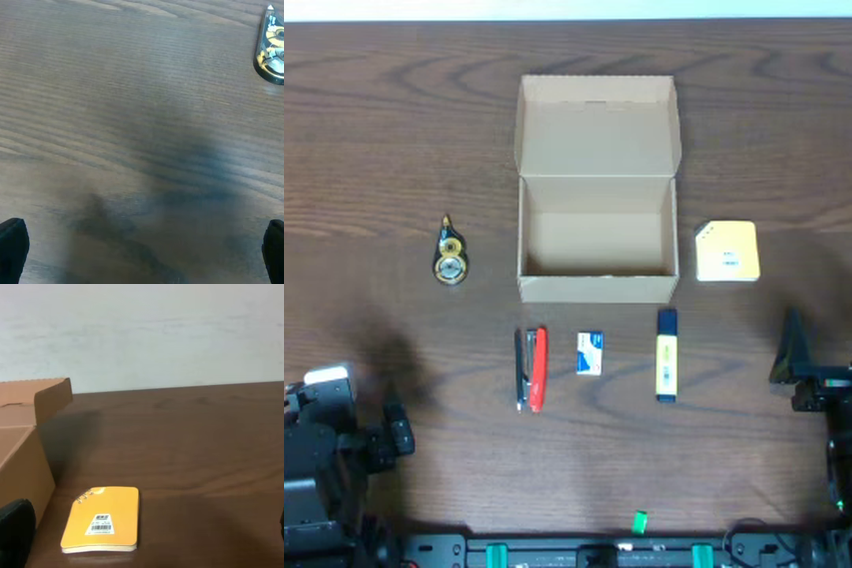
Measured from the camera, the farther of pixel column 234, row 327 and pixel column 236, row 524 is pixel column 234, row 327.
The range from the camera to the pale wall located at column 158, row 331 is 54.4 cm.
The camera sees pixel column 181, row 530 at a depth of 28.1 cm.
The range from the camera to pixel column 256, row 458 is 36.7 cm.
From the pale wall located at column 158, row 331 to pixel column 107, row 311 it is 11.1 cm.
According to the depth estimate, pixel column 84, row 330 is 54.7 cm from the camera.
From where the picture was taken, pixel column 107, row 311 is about 52.7 cm away.
